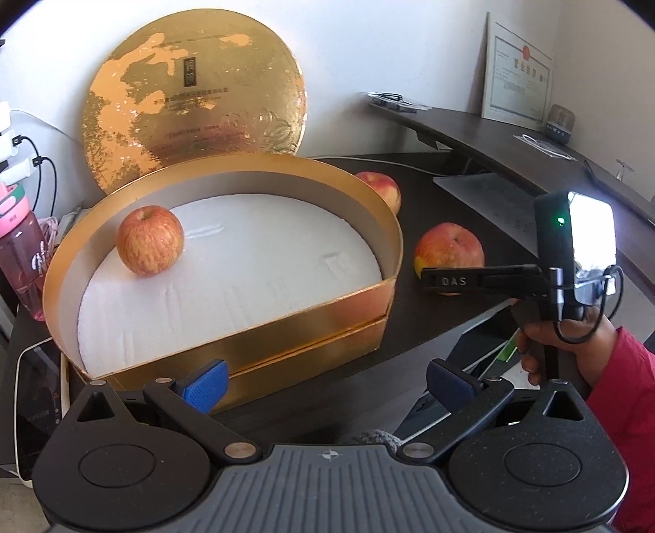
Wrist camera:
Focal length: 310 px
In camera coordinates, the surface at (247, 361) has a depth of nineteen centimetres.
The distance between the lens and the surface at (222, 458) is six centimetres.
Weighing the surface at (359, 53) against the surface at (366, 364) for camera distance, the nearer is the surface at (366, 364).
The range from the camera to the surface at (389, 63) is fifty-one centimetres.
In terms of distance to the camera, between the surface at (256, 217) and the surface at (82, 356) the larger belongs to the surface at (256, 217).
